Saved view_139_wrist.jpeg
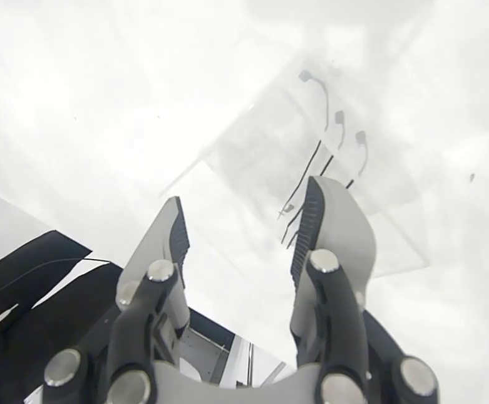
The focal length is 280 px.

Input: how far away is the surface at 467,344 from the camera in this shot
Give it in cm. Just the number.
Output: 18.6
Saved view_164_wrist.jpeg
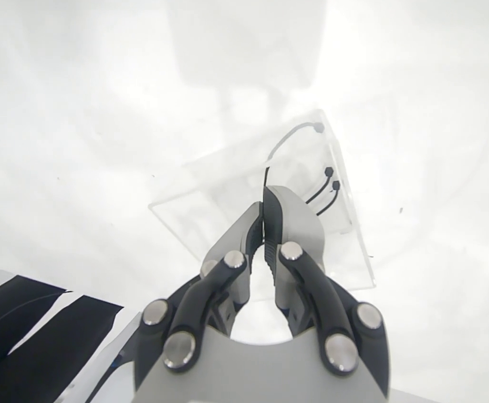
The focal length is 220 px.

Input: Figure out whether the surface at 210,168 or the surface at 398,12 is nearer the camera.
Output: surface at 398,12
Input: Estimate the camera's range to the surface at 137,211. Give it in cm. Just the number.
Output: 17.7
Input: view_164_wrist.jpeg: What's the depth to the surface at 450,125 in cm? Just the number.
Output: 9.5
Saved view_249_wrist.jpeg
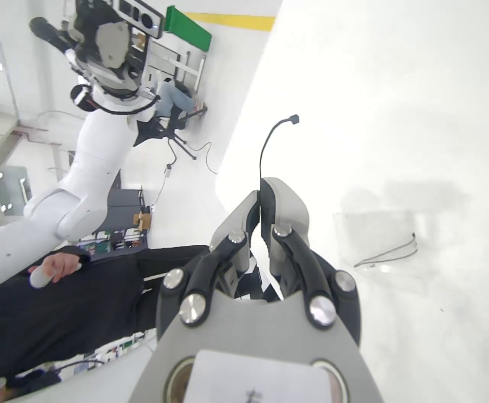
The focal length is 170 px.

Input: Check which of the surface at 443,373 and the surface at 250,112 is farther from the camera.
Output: surface at 250,112
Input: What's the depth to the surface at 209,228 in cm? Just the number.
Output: 207.6
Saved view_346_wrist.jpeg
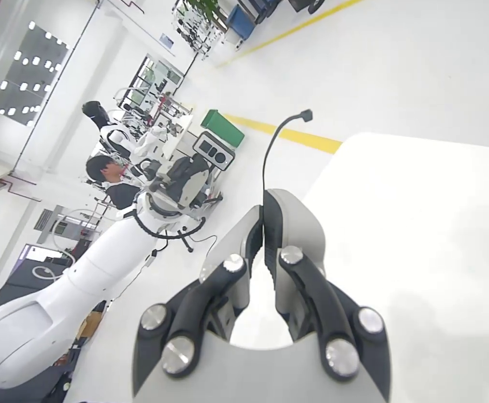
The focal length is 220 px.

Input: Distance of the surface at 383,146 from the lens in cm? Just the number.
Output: 41.1
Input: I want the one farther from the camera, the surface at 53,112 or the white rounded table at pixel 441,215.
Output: surface at 53,112
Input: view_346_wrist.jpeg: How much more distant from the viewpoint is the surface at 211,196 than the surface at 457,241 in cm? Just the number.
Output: 226.7
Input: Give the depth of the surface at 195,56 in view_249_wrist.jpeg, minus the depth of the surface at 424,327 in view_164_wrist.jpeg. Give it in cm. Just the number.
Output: 221.2
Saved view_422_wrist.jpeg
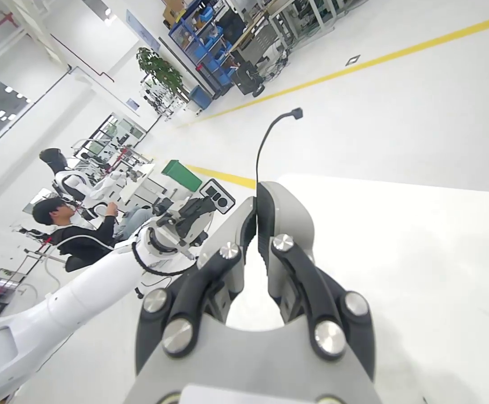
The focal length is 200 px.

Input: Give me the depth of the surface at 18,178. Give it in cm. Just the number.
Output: 556.6
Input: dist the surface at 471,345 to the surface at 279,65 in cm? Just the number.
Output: 400.9
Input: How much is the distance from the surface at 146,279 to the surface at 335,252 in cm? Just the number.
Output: 244.7
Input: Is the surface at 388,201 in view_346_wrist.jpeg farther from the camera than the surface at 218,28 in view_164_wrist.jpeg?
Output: Yes
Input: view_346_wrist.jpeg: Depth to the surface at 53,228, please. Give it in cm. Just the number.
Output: 688.5
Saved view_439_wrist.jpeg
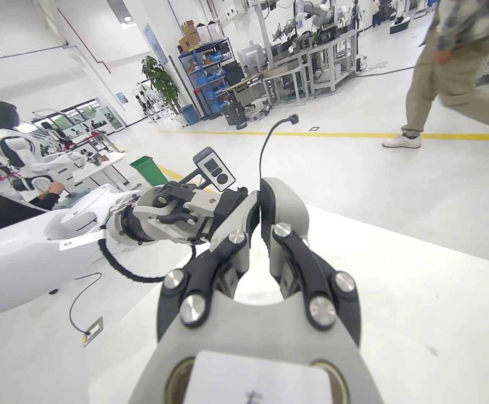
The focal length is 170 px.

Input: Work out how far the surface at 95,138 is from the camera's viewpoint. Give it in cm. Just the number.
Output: 493.4
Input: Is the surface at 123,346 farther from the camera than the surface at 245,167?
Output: No
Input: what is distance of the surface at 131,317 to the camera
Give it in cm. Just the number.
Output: 41.1
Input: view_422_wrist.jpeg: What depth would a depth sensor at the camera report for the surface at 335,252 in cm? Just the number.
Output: 41.0
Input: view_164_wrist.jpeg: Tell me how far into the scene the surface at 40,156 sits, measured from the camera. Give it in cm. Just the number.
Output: 16.1
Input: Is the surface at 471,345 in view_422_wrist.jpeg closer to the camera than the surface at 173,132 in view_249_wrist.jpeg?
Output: Yes
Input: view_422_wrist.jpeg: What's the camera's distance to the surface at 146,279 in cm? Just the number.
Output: 234.3
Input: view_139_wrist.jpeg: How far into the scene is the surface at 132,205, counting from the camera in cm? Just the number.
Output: 24.2
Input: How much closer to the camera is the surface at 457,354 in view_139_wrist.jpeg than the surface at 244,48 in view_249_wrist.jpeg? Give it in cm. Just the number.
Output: 139.6
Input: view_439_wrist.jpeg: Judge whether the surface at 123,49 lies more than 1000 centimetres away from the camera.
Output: No
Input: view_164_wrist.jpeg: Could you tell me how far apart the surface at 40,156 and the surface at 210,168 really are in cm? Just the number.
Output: 12.4
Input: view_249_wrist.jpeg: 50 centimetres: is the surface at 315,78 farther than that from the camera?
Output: No
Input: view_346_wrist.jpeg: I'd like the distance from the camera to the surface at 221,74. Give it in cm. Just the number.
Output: 512.8
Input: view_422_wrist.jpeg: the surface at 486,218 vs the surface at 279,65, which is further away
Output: surface at 279,65
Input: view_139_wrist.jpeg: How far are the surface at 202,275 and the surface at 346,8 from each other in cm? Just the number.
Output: 23.2
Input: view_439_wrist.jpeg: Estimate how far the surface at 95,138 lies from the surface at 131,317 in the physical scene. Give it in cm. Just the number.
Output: 657.1
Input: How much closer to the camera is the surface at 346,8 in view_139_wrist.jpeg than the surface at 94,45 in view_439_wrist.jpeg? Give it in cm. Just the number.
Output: 488.3
